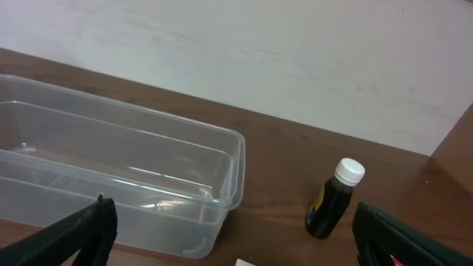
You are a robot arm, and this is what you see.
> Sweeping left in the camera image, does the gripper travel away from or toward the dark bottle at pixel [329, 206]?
away from
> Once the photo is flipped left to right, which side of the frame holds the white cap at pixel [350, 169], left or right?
left
